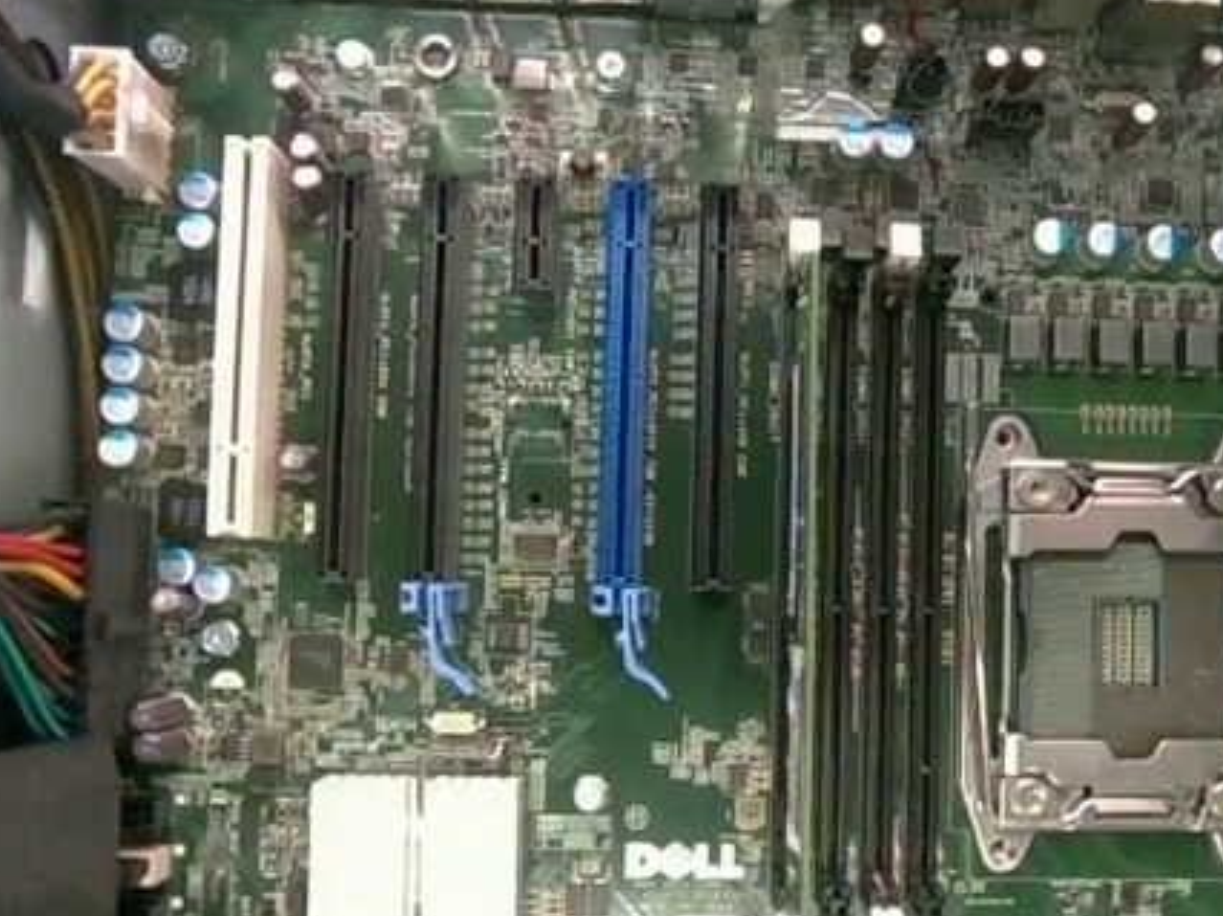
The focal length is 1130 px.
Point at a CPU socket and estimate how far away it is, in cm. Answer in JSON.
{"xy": [1132, 676], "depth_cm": 25.9}
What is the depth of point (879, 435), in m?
0.259
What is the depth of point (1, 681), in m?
0.223
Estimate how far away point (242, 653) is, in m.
0.251
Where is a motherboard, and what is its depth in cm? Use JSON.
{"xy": [811, 466], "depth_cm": 23.1}
